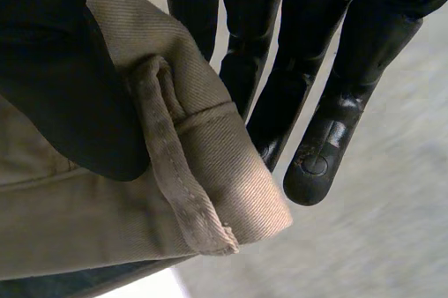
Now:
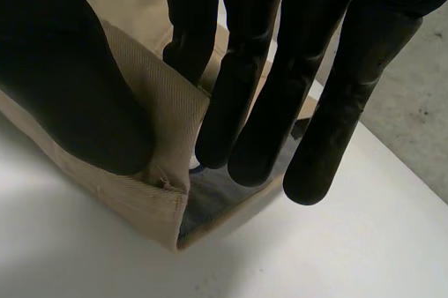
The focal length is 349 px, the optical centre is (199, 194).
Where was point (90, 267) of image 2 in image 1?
out of view
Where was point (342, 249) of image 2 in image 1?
out of view
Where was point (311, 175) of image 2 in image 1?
moved
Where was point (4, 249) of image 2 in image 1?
out of view
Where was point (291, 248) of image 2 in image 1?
out of view
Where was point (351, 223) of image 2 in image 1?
out of view
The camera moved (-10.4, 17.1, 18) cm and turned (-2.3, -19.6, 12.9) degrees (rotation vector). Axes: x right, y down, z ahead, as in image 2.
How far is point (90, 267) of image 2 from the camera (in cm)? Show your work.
Match in image 1: out of view, so can't triangulate
Estimated depth ≈ 13.0 cm
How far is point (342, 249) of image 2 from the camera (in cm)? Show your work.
Match in image 1: out of view, so can't triangulate
Estimated depth ≈ 24.9 cm
